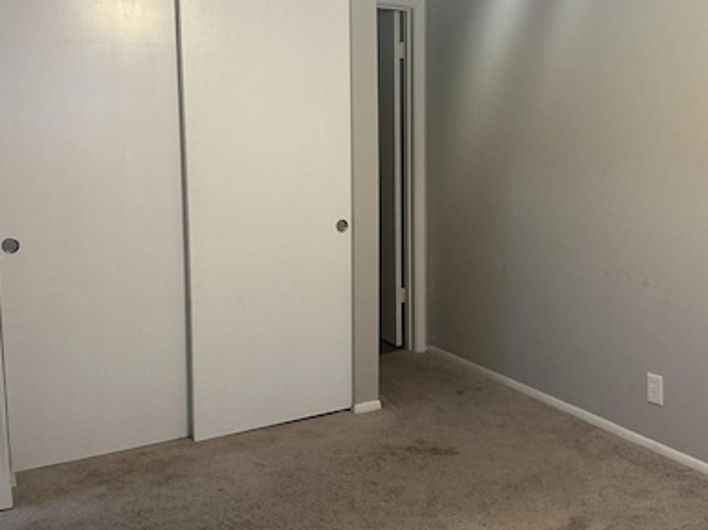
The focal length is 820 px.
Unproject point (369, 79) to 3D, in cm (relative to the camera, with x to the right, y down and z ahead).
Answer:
(7, -82, 360)

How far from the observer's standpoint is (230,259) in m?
3.45

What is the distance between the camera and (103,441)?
133 inches

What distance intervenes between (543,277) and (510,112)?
82 cm

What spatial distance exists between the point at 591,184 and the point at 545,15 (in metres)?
0.82

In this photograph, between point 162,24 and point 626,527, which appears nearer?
point 626,527

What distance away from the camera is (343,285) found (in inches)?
146

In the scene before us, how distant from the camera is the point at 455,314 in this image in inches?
177

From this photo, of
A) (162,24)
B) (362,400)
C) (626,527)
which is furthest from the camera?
(362,400)

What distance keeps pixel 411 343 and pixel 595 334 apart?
4.67 ft

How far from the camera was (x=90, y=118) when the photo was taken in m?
3.15

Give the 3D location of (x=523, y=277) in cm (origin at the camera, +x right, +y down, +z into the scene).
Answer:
(83, 6, 392)

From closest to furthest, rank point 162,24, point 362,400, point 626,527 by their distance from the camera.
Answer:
point 626,527 → point 162,24 → point 362,400

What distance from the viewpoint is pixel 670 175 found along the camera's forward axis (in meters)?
3.08

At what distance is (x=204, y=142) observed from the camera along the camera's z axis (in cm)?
332

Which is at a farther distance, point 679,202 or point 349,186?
point 349,186

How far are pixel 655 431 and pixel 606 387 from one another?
298mm

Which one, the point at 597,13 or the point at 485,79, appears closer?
the point at 597,13

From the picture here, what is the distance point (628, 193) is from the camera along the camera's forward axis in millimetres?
3273

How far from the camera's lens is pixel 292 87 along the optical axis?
3452 mm

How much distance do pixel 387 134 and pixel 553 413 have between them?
1.87 meters

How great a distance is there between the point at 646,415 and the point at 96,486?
2.17m

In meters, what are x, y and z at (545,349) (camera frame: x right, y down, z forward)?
(0.91, 0.40, 3.83)
